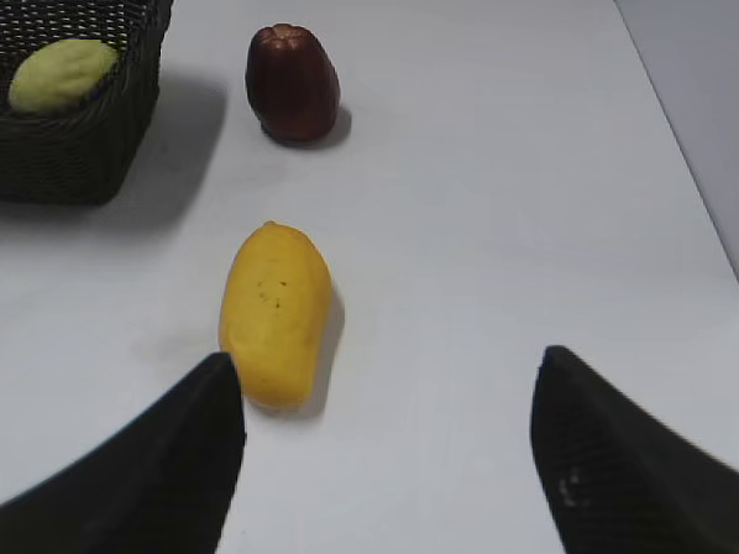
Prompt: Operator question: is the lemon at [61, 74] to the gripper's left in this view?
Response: yes

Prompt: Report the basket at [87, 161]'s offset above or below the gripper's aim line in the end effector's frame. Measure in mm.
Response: 27 down

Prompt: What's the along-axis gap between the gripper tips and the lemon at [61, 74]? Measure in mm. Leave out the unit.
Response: 377

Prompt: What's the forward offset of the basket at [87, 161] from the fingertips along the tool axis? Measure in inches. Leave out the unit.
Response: 12.2

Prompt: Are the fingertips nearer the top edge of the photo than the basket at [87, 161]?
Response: no

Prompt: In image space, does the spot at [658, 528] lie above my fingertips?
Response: no

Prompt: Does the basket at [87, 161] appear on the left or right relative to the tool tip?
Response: left

